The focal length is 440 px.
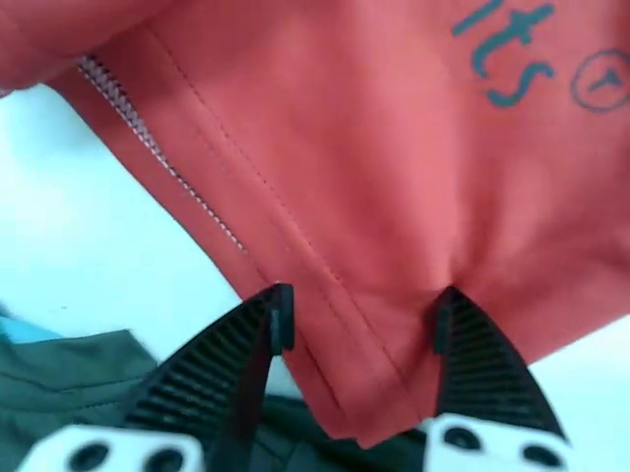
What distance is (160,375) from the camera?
0.09 m

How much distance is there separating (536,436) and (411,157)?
3.21 inches

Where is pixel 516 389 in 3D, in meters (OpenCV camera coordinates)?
(0.038, 0.029, 0.085)

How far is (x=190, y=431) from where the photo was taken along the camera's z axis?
0.08 m

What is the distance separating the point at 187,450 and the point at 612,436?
0.13m

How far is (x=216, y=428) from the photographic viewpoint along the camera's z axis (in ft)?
0.26

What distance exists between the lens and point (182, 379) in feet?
0.30

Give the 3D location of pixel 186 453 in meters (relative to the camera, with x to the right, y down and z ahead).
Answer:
(-0.020, 0.034, 0.070)

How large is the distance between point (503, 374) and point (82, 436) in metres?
0.08

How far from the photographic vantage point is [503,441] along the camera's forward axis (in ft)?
0.23

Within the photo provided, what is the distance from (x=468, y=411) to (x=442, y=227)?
6.6 cm

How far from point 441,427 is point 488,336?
3.4cm

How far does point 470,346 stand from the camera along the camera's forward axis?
0.326 ft

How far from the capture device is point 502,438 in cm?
7.1

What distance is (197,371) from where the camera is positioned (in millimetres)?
94

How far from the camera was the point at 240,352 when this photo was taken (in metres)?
0.10

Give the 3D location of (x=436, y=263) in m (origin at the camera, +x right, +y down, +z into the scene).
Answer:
(0.037, 0.008, 0.136)
